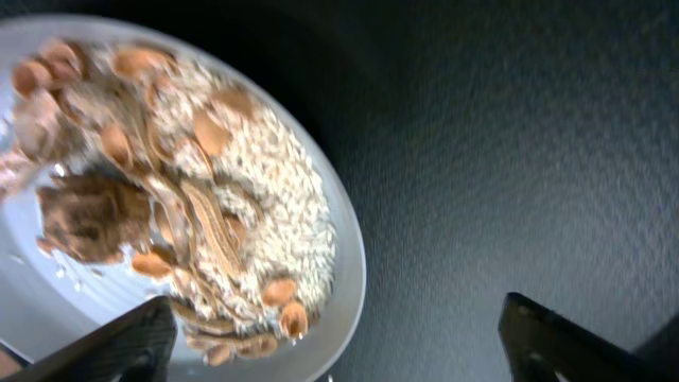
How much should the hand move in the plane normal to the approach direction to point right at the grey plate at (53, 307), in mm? left 147, then down 59
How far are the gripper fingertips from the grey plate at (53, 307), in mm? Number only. 170
